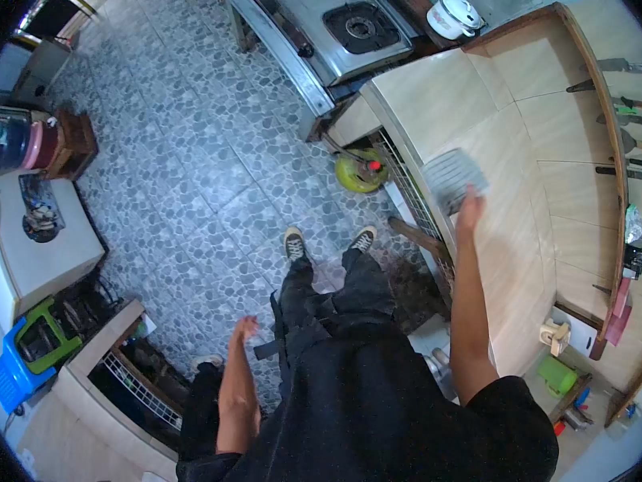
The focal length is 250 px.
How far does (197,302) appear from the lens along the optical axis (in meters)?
1.431

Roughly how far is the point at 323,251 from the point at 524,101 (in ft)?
4.301

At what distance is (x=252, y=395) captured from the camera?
42.1 centimetres

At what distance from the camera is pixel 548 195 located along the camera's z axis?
695 millimetres

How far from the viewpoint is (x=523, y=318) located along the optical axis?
2.652 feet

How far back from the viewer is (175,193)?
124.3cm

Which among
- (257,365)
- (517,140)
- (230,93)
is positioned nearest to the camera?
(257,365)

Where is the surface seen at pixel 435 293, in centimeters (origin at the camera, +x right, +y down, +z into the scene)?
(82.6, 38.2, 162.7)

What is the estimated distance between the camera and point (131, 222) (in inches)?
49.74

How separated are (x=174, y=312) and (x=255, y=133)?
4.201 ft

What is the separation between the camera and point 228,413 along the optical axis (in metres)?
0.348

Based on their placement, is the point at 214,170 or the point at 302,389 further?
the point at 214,170

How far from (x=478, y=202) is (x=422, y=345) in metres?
1.750

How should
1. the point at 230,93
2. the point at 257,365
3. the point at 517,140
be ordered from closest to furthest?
1. the point at 257,365
2. the point at 517,140
3. the point at 230,93

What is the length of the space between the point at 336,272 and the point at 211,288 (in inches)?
30.67

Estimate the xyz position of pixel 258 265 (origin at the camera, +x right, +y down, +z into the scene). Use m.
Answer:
(-0.368, 0.145, 1.418)

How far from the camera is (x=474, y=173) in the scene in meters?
0.439

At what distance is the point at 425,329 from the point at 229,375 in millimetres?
1685

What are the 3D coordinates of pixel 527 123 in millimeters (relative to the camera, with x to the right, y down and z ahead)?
(779, -451, 606)

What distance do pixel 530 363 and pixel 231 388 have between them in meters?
1.591

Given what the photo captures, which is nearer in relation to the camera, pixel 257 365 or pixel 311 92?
pixel 257 365

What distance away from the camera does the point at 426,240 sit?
42.00 inches
